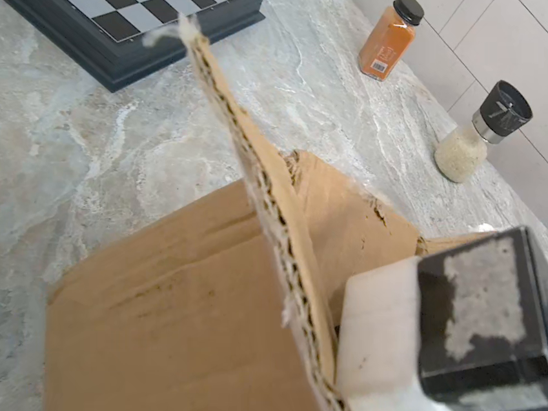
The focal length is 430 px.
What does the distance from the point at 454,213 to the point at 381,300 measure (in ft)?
1.64

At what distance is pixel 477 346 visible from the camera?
6.8 cm

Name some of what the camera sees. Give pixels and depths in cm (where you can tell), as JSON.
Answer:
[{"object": "box", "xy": [178, 351]}, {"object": "orange spice bottle", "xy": [388, 39], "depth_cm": 58.5}]

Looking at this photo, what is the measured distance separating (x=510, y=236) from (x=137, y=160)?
0.37 m

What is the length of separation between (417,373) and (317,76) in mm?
541

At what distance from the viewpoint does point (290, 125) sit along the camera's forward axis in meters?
0.51

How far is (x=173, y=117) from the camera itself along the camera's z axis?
446 millimetres

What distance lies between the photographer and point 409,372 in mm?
74

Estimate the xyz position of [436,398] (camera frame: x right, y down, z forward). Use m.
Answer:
(0.029, 0.032, 0.071)

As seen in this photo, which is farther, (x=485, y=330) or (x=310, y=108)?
(x=310, y=108)

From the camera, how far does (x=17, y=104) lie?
395 mm

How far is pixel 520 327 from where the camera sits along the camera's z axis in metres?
0.07

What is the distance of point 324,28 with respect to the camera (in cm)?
65.2

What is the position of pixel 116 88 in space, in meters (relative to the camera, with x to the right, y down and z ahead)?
(-0.133, -0.097, 0.437)

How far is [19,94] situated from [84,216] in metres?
0.11

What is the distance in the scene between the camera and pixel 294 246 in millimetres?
86

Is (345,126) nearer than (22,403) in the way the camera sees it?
No

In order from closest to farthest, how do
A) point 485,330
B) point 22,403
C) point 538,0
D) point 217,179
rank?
point 485,330 < point 22,403 < point 217,179 < point 538,0
